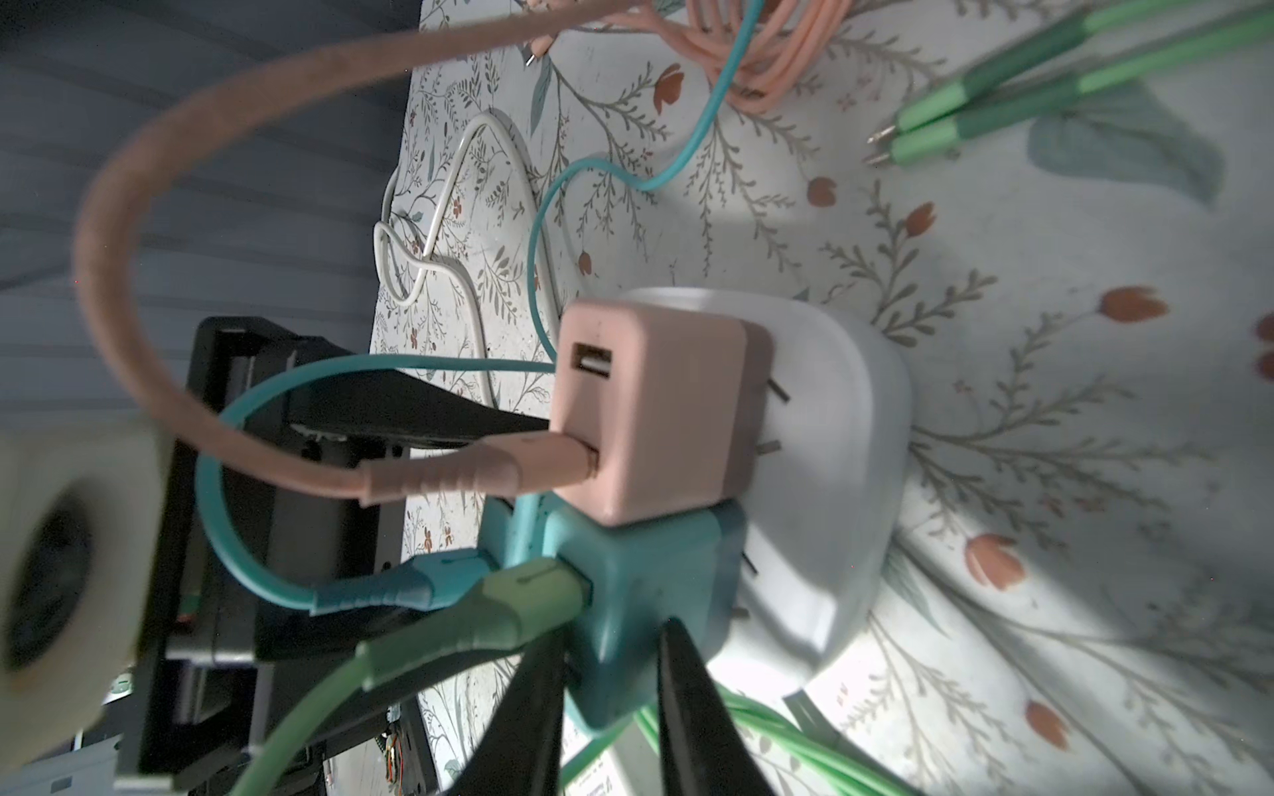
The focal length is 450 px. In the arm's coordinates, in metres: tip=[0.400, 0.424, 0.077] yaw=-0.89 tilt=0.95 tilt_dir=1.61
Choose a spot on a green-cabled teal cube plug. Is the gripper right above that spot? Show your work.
Green-cabled teal cube plug: at (647, 572)
Spot straight below the gripper: (610, 643)
Error right in the image ≈ 0.012 m
Error up in the image ≈ 0.016 m
Image right, in the arm's axes = (cos(yaw), sin(yaw)) = (cos(-0.89), sin(-0.89)) = (0.629, -0.777)
Image up, in the arm's axes = (-sin(yaw), cos(yaw)) = (0.777, 0.629)
Move = error right * image right + error up * image up = 0.012 * (0.629, -0.777) + 0.016 * (0.777, 0.629) = (0.020, 0.001) m
New position = tip + move = (0.400, 0.424) + (0.020, 0.001) = (0.420, 0.425) m
Length of the move = sqrt(0.020^2 + 0.001^2) = 0.02002 m
Lined up (within 0.02 m)? 0.02002 >= 0.02, so no
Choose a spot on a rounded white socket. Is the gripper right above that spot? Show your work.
Rounded white socket: at (827, 448)
Spot straight below the gripper: (610, 643)
Error right in the image ≈ 0.032 m
Error up in the image ≈ 0.037 m
Image right, in the arm's axes = (cos(yaw), sin(yaw)) = (cos(-0.89), sin(-0.89)) = (0.629, -0.777)
Image up, in the arm's axes = (-sin(yaw), cos(yaw)) = (0.777, 0.629)
Move = error right * image right + error up * image up = 0.032 * (0.629, -0.777) + 0.037 * (0.777, 0.629) = (0.049, -0.002) m
New position = tip + move = (0.400, 0.424) + (0.049, -0.002) = (0.449, 0.422) m
Length of the move = sqrt(0.049^2 + (-0.002)^2) = 0.049 m
Lined up (within 0.02 m)? 0.049 >= 0.02, so no
